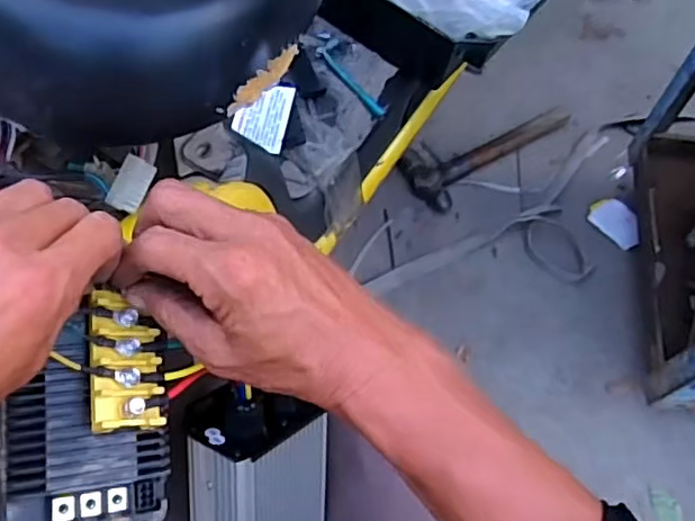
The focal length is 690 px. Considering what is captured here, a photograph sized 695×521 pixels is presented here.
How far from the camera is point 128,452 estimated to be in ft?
1.211

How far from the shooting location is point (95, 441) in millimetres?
360

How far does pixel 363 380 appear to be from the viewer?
0.331 metres

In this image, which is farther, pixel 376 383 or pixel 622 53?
pixel 622 53

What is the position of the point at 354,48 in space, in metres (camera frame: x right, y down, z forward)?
(0.008, -0.234, 0.751)

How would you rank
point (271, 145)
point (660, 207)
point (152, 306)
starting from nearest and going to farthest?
point (152, 306)
point (271, 145)
point (660, 207)

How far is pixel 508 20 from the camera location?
67.2cm

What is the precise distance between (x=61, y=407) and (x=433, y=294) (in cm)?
73.5

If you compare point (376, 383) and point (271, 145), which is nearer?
point (376, 383)

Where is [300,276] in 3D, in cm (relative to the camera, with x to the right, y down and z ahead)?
(-2.3, 0.7, 32.8)

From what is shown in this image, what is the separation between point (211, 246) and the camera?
0.315 meters

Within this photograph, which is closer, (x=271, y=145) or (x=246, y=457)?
(x=246, y=457)

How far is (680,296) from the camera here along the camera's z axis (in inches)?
37.29

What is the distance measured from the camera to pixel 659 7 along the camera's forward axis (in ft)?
4.051

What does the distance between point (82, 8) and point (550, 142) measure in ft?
3.072

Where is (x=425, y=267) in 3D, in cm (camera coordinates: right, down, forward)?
(11.4, 0.9, 104.6)

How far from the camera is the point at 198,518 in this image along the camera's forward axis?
0.449 meters

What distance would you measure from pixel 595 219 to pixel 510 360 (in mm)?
266

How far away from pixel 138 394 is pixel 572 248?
2.683 feet

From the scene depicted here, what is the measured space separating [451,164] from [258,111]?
46.7cm

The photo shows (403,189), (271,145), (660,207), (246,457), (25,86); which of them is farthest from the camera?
(403,189)

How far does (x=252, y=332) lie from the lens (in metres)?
0.317

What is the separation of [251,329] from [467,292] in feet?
2.471
